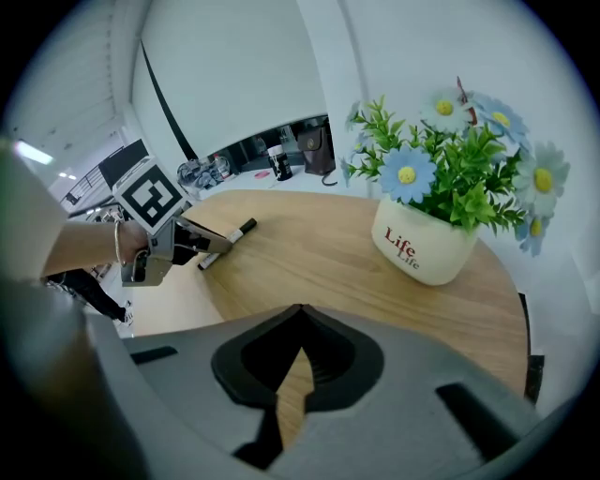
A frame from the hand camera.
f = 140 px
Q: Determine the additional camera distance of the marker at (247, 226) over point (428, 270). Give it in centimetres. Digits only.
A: 16.9
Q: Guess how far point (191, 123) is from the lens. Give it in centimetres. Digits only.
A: 86.8
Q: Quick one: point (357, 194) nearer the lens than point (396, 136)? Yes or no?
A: no
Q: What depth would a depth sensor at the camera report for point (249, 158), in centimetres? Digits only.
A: 107.3
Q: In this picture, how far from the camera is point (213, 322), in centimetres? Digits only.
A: 15.3
